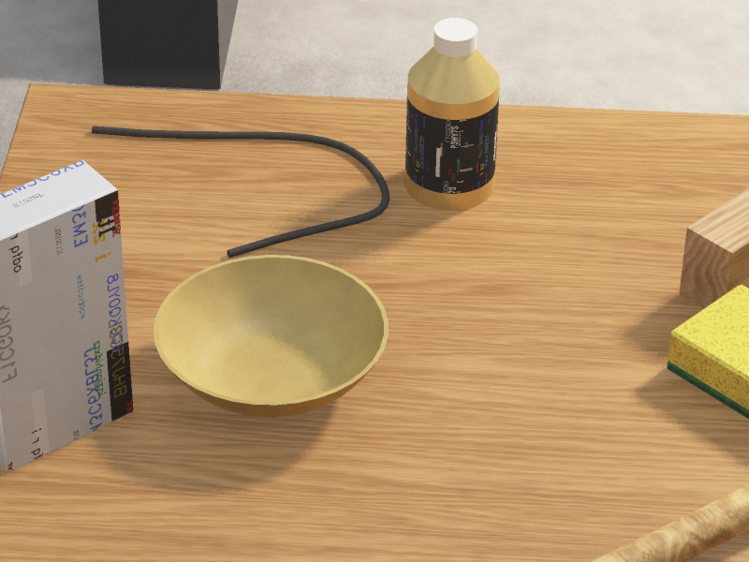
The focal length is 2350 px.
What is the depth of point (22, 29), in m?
3.19
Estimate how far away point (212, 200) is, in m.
1.69
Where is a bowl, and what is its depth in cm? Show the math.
Location: (271, 333)
Opposite edges: (154, 335), (388, 335)
Size in the image = 388 - 154 = 234 px
Real size ≈ 15.0 cm
Depth = focal length · real size / size in the image = 2350 · 15.0 / 234 = 150.6 cm
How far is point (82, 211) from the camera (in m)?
1.39
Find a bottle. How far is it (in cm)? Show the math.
Location: (451, 121)
Opposite edges: (449, 210), (455, 18)
Size in the image = √((455 - 449)² + (210 - 18)²) = 192 px
Real size ≈ 14.0 cm
Depth = focal length · real size / size in the image = 2350 · 14.0 / 192 = 171.4 cm
